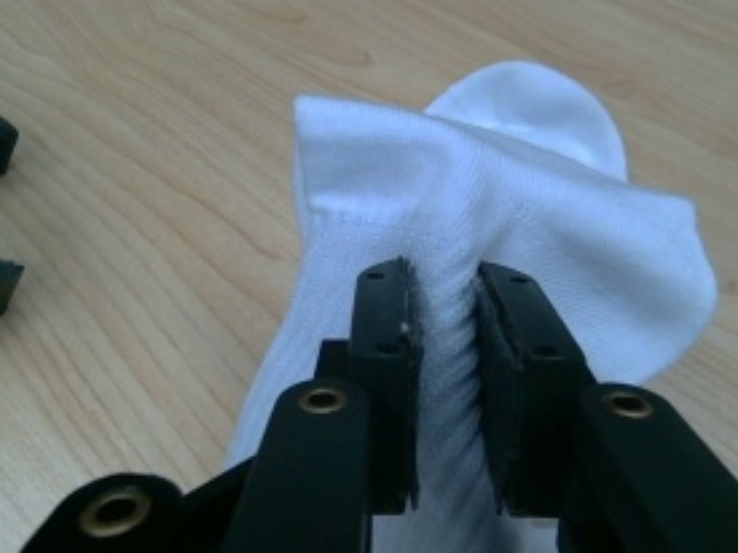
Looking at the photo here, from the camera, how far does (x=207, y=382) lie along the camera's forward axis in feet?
0.574

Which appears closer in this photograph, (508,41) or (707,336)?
(707,336)

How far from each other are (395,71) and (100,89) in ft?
0.404

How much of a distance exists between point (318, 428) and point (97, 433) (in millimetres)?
130

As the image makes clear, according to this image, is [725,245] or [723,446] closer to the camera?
[723,446]

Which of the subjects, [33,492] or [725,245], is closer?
[33,492]

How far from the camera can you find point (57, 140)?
9.16 inches

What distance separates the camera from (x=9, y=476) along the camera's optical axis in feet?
0.533

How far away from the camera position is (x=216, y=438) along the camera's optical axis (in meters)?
0.165

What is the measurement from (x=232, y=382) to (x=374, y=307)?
103mm

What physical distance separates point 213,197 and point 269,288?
0.046 metres

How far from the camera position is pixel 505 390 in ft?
0.258

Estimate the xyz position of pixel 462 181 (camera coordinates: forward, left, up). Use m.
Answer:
(0.106, -0.017, 0.017)

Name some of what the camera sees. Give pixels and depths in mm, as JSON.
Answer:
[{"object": "sock", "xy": [497, 173], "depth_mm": 108}]

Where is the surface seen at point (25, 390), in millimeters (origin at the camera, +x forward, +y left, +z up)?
(176, 102, -34)

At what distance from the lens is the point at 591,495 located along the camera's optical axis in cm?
6.7

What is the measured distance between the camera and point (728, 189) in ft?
0.681

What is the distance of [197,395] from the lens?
0.173 m
